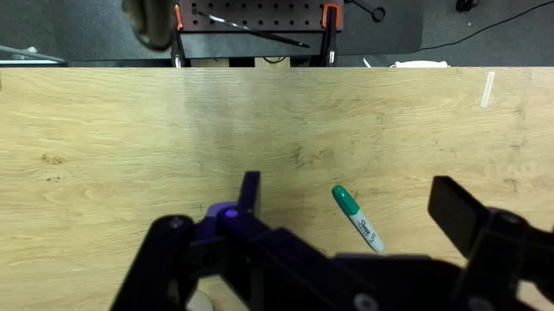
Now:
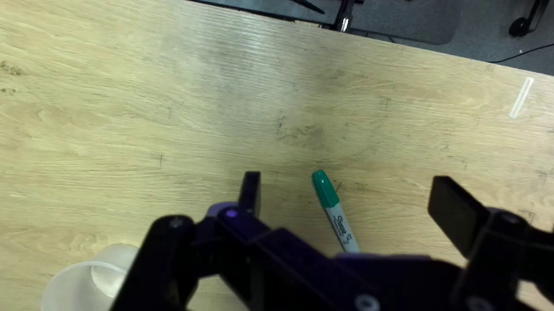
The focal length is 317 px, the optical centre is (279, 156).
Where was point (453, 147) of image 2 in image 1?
[442, 141]
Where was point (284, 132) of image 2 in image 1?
[302, 160]
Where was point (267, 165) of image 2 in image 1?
[292, 191]
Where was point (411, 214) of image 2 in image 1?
[419, 203]
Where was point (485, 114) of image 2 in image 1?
[462, 108]
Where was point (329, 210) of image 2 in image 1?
[352, 217]
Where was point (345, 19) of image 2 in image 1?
[331, 52]
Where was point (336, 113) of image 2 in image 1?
[342, 135]
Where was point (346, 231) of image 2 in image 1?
[370, 231]
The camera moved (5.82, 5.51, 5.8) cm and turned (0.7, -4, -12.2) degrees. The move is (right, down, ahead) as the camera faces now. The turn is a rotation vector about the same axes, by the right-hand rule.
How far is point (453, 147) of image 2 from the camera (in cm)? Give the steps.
Same point in image 1: (442, 141)
Lens distortion: small
Corrected for the turn = (442, 141) rotated by (-0.7, 4, 12.2) degrees = (470, 183)
Parallax in y = 183 - 147 = 36 px
Pixels from centre = 183 - 156 = 27 px
Depth = (focal length * move down - pixels from centre * move ahead) / parallax = (317 * 5.51 - 27 * 5.8) / 36 = (1746.67 - 156.6) / 36 = 1590.07 / 36 = 44.2 cm
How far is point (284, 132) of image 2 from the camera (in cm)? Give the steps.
Same point in image 1: (302, 160)
Lens distortion: small
Corrected for the turn = (302, 160) rotated by (-0.7, 4, 12.2) degrees = (322, 171)
Parallax in y = 171 - 132 = 39 px
Pixels from centre = 171 - 156 = 15 px
Depth = (focal length * move down - pixels from centre * move ahead) / parallax = (317 * 5.51 - 15 * 5.8) / 39 = (1746.67 - 87) / 39 = 1659.67 / 39 = 42.6 cm
